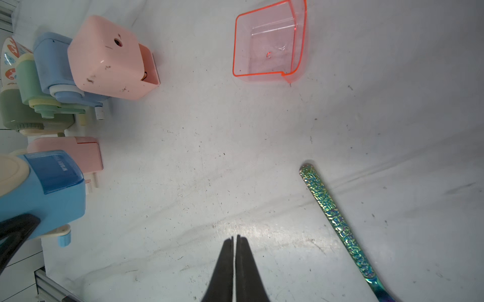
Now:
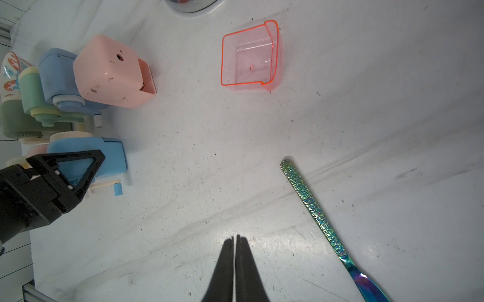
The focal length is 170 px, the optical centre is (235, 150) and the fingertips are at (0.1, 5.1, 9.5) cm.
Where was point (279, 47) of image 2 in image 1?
[305, 29]
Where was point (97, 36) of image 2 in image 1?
[92, 18]
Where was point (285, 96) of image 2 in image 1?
[308, 90]
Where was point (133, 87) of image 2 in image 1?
[134, 77]
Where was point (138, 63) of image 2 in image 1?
[138, 49]
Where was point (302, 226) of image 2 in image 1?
[322, 239]
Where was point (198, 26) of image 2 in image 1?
[206, 5]
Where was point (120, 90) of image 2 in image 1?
[120, 81]
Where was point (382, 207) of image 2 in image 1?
[423, 227]
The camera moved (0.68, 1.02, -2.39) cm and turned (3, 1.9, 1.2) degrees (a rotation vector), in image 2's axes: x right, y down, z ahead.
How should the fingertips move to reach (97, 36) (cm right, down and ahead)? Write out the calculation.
In image 1: (92, 18)
Lens distortion: small
With the camera's turn undone = (92, 18) rotated by (-3, -1.9, -1.2) degrees = (85, 31)
Disparity in x = 85 - 97 = -12 px
Pixels from centre = 85 - 235 = -150 px
Depth = (focal length * move right - pixels from centre * move ahead) / disparity = (170 * 0.68 - (-150) * (-2.39)) / (-12) = (115.6 - 358.5) / (-12) = -242.9 / (-12) = 20.2 cm
Right of the camera ≈ -16.4 cm
Down from the camera ≈ -12.7 cm
Offset = (right, down, depth) - fingertips = (-16.4, -12.7, 20.2) - (0.1, 5.1, 9.5) = (-16.5, -17.8, 10.7) cm
Between the fingers? no
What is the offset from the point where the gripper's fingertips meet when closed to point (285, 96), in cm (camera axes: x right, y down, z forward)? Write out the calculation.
In image 1: (308, 90)
Lens distortion: small
With the camera's turn undone = (308, 90) rotated by (-3, -1.9, -1.2) degrees = (299, 99)
Disparity in x = 299 - 285 = 14 px
Pixels from centre = 299 - 235 = 64 px
Depth = (focal length * move right - pixels from centre * move ahead) / disparity = (170 * 0.68 - 64 * (-2.39)) / 14 = (115.6 - (-152.96)) / 14 = 268.56 / 14 = 19.2 cm
Right of the camera ≈ 5.7 cm
Down from the camera ≈ -5.7 cm
Offset = (right, down, depth) - fingertips = (5.7, -5.7, 19.2) - (0.1, 5.1, 9.5) = (5.6, -10.8, 9.7) cm
Between the fingers? no
